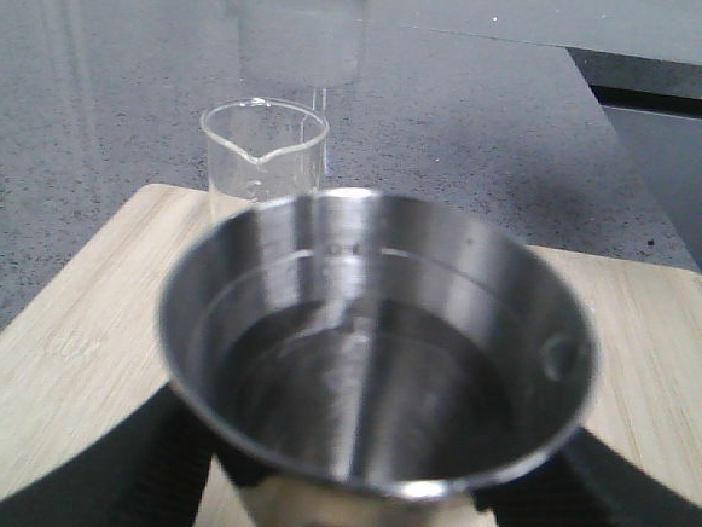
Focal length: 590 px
> The surface at 52,242 closer than 60 cm to the lens? Yes or no?
yes
> Please report the distance between the lens and the surface at 561,474.
It's about 8.4 cm away.
> ok so the surface at 456,316 and the surface at 88,488, which one is further away from the camera in this shot
That's the surface at 456,316.
